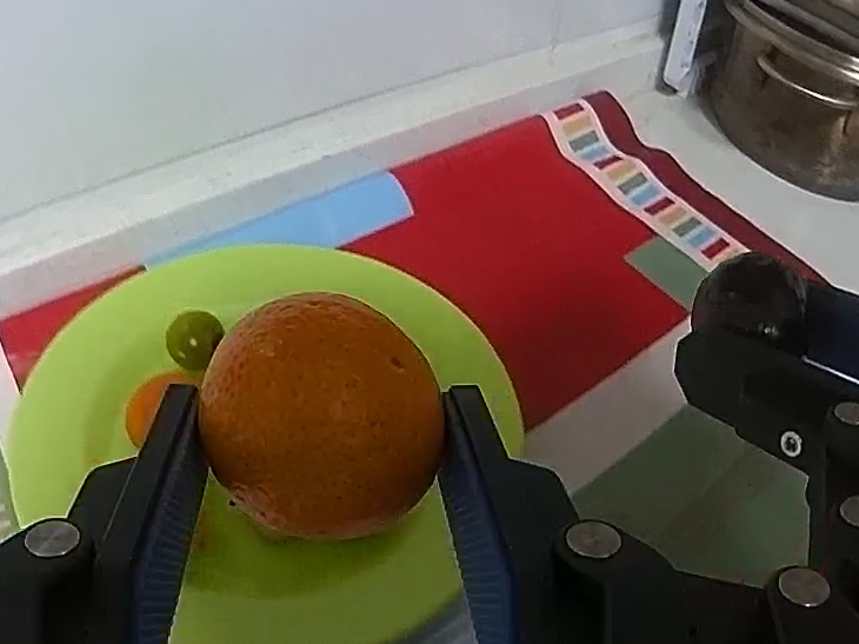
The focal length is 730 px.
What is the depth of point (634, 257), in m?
0.394
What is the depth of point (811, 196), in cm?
44.3
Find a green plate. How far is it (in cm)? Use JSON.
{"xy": [260, 603], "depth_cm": 23.8}
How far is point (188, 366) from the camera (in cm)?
32.1
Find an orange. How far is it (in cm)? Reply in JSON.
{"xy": [319, 406], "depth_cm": 9.8}
